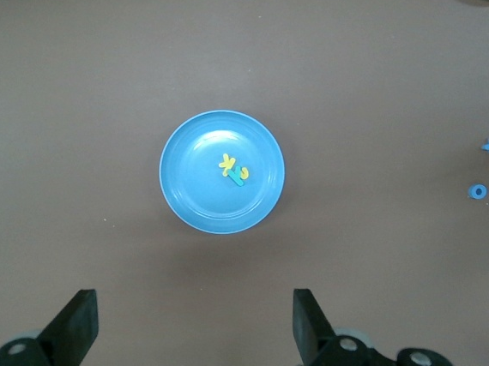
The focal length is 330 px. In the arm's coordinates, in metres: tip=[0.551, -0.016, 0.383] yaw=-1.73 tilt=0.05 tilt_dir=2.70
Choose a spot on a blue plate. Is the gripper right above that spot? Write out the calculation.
Blue plate: pixel (220, 166)
Spot straight below the gripper: (214, 178)
Error right in the image ≈ 0.012 m
Error up in the image ≈ 0.019 m
Image right, in the arm's axes = (cos(yaw), sin(yaw)) = (cos(-1.73), sin(-1.73)) = (-0.159, -0.987)
Image up, in the arm's axes = (-sin(yaw), cos(yaw)) = (0.987, -0.159)
Move = error right × image right + error up × image up = 0.012 × (-0.159, -0.987) + 0.019 × (0.987, -0.159) = (0.017, -0.015) m
Target = tip + move = (0.551, -0.016) + (0.017, -0.015) = (0.568, -0.031) m
Length of the move = √(0.017² + (-0.015)²) = 0.023 m
Lined up (within 0.02 m)? 0.023 ≥ 0.02, so no
